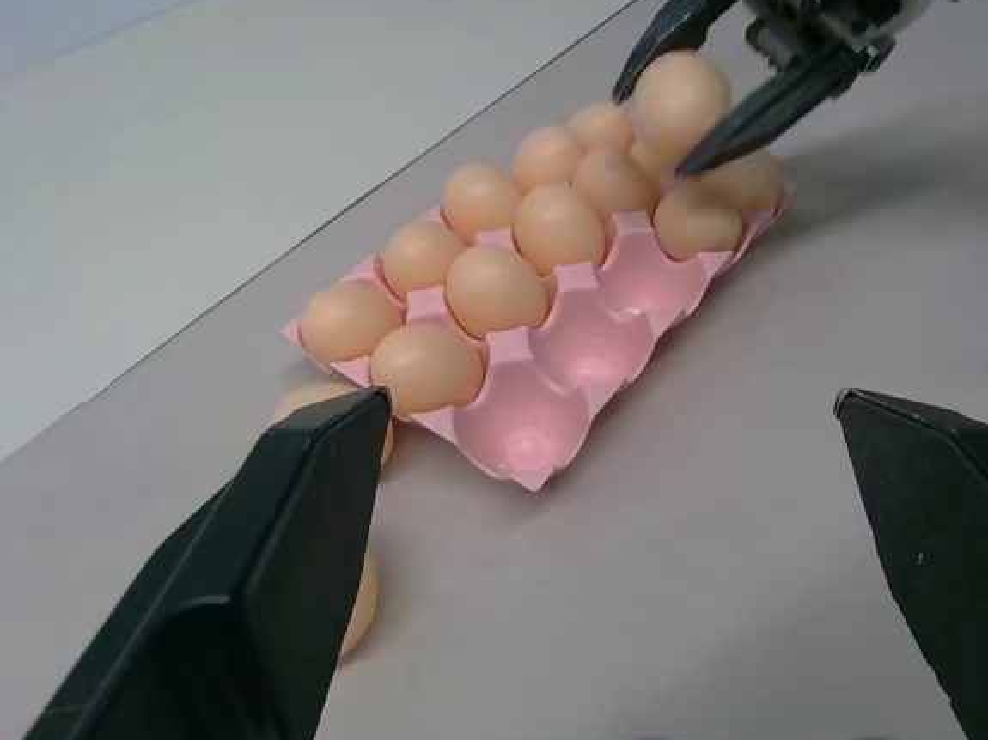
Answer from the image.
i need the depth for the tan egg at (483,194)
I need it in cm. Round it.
~31 cm
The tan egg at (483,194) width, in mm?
~38 mm
